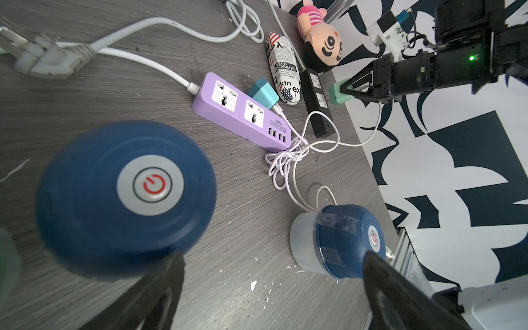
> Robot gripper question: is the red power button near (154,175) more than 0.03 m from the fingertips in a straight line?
yes
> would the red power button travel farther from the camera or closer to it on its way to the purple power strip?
farther
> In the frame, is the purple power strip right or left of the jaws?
left
